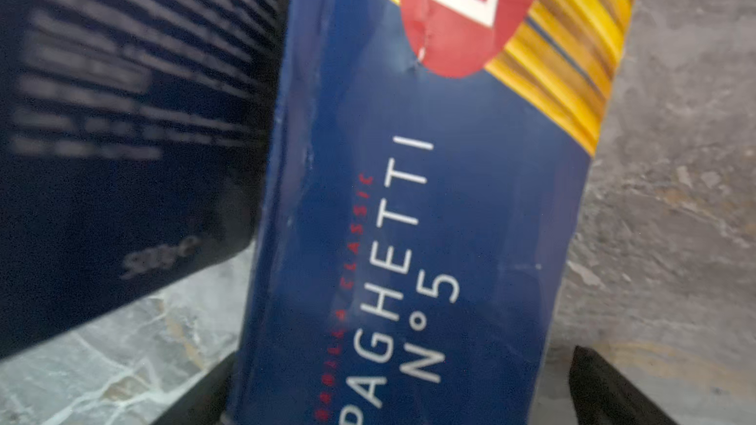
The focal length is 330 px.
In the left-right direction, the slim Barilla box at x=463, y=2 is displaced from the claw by 0.9 centimetres to the right.
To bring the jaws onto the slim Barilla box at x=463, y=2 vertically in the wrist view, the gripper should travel 8.9 centimetres up.
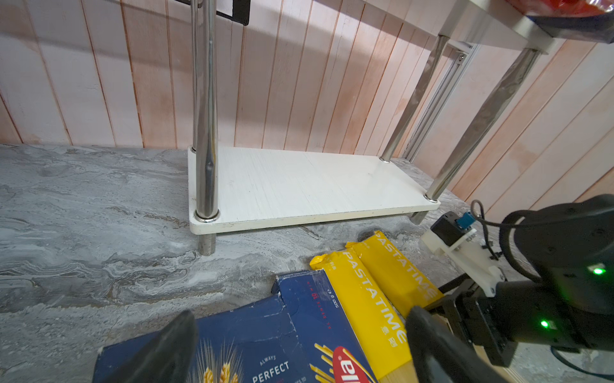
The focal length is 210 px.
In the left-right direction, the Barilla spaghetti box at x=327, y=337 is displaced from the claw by 2.6 centimetres to the right.
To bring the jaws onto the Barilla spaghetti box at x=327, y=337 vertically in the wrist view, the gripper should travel 13.1 centimetres down.
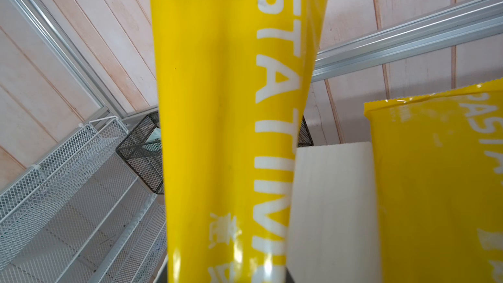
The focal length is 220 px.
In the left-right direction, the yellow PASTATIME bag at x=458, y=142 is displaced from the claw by 14.8 centimetres to the right.
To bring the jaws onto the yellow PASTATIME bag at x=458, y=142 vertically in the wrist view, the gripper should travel 1.9 centimetres up.
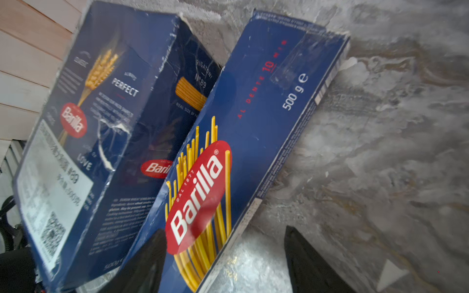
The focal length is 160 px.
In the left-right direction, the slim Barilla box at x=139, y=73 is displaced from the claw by 5.9 centimetres to the left.
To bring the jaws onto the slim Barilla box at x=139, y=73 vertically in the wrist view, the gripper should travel 7.8 centimetres up.
